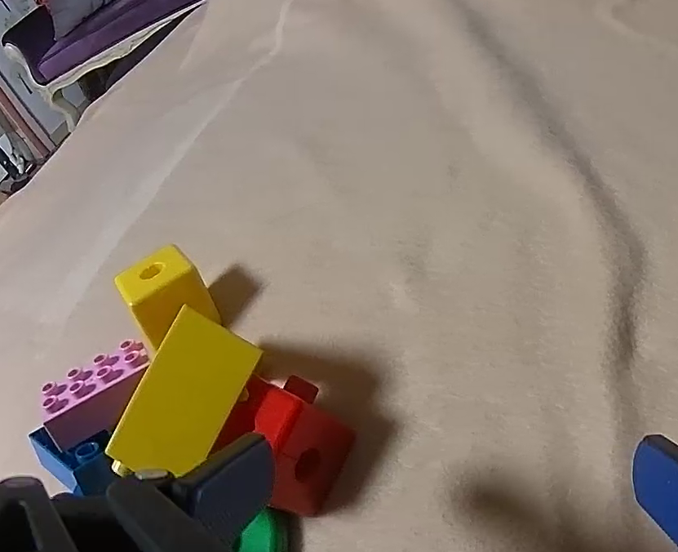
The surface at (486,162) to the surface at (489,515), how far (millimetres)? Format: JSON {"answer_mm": 150}
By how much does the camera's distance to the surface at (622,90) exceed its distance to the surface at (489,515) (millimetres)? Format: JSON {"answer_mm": 81}
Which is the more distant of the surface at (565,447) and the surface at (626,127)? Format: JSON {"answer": "surface at (626,127)"}
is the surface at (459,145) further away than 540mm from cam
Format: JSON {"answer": false}
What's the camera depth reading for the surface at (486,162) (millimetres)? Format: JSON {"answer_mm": 254}
